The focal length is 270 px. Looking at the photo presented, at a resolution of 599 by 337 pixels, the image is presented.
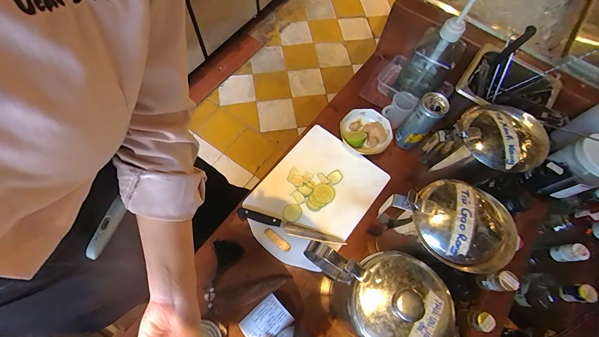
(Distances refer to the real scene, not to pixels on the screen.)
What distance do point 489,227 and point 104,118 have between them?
45.2 centimetres

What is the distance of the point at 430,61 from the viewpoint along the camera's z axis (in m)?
0.602

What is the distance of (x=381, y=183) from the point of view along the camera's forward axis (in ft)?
2.021

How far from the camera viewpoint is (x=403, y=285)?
35.2 cm

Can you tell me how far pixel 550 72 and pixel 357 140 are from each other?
43.6cm

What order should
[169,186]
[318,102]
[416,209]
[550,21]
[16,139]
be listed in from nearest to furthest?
[16,139], [169,186], [416,209], [550,21], [318,102]

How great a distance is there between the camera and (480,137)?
16.84 inches

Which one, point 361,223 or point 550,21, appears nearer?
point 361,223

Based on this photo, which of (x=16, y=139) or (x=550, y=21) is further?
(x=550, y=21)

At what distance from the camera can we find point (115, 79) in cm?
18.5

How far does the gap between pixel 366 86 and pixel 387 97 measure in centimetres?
7.1

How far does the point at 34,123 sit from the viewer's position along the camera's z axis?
0.145 m

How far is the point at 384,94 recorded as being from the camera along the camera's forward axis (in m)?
0.710

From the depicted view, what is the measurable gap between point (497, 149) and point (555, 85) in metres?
0.328

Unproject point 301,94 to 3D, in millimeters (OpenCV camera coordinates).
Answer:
(14, -448, 1641)

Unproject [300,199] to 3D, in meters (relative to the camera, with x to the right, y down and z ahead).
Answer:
(0.003, 0.065, 0.576)

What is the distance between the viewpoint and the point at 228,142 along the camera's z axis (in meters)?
1.478

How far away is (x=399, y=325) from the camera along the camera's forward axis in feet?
1.105

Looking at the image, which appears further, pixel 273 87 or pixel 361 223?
pixel 273 87

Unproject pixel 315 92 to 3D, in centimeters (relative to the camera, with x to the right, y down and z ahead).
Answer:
(9.9, -46.8, 166.8)

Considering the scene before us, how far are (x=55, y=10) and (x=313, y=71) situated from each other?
1.694 m

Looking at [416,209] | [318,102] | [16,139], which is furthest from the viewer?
[318,102]

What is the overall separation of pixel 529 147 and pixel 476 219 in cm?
18.4
